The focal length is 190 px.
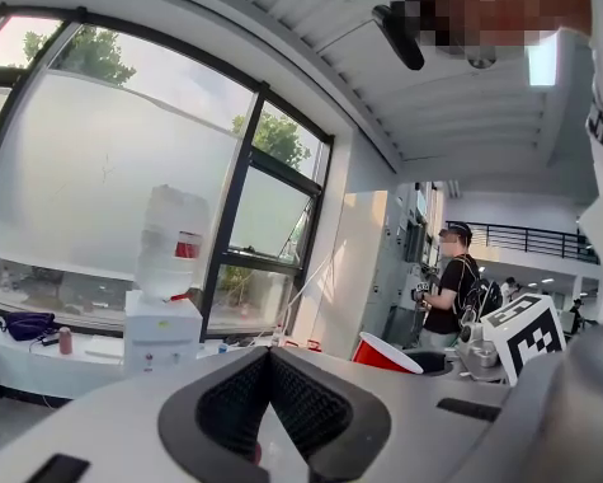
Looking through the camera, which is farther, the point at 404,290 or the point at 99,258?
the point at 404,290

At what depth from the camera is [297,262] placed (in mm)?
1912

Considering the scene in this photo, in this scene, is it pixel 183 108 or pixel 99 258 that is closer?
pixel 99 258

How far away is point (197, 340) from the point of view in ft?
2.154

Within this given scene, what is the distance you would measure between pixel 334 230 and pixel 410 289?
1.115 m

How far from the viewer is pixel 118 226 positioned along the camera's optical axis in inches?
34.07

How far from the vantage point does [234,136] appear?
1358 mm

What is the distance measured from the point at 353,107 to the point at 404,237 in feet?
4.512

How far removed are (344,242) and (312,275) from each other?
0.430m

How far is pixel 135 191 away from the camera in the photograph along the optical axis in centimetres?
92.0

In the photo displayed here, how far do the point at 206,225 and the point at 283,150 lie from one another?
1.316 m

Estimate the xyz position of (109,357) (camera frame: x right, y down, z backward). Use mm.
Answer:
(-1007, 624, -614)

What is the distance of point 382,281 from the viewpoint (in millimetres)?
1562

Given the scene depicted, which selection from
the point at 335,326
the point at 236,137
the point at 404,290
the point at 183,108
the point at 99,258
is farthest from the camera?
the point at 404,290

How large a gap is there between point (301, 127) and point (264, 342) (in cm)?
214.1

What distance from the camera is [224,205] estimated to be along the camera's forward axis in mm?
1272

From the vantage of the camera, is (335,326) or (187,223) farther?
(335,326)

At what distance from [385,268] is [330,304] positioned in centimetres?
54.9

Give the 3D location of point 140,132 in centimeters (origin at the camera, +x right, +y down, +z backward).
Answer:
(-100.6, -72.8, -88.9)

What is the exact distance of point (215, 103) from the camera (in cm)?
122.0

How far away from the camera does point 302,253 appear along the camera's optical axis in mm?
1908

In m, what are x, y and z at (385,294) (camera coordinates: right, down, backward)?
(0.755, 0.461, -1.639)

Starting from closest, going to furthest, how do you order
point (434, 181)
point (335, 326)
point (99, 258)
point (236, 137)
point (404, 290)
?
point (99, 258) < point (236, 137) < point (335, 326) < point (404, 290) < point (434, 181)
